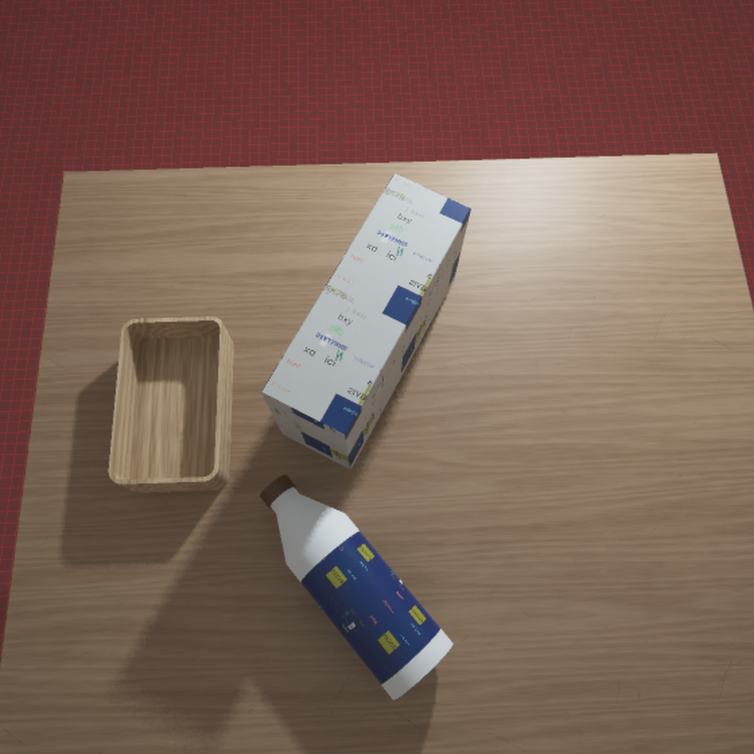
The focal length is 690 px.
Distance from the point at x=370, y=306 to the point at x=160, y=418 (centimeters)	24
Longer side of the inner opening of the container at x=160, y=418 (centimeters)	15
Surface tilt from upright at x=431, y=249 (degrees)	90
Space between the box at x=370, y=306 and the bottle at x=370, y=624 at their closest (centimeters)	3
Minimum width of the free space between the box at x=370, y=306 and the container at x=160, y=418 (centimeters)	5
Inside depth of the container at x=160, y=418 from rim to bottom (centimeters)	4
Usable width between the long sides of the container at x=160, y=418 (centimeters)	9
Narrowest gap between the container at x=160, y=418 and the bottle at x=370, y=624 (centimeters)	4
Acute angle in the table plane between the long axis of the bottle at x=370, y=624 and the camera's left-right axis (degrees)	49
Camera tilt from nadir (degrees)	19
